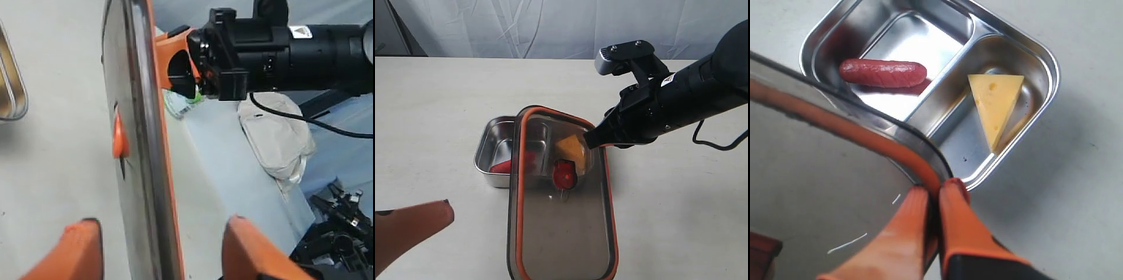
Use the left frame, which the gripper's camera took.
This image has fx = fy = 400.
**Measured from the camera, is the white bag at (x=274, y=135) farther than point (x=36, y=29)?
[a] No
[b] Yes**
[b]

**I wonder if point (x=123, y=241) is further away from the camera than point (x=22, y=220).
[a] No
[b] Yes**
[b]

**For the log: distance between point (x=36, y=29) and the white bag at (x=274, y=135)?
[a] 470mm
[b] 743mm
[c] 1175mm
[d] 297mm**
[c]

